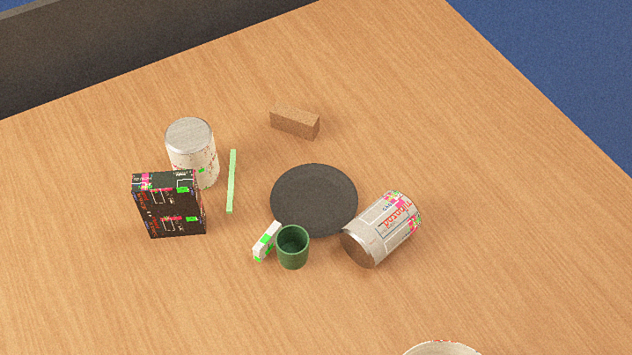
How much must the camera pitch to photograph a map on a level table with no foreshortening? 34°.
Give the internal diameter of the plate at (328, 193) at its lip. 140 mm.
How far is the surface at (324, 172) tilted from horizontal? 21°.
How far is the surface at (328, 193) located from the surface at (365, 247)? 158 mm.
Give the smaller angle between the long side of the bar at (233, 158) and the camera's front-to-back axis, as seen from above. 2°.
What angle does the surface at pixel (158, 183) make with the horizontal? 0°.
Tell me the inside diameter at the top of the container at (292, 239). 45 mm.
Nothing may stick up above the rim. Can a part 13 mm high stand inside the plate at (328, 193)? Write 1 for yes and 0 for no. 0
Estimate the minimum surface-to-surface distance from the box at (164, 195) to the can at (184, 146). 49 mm.
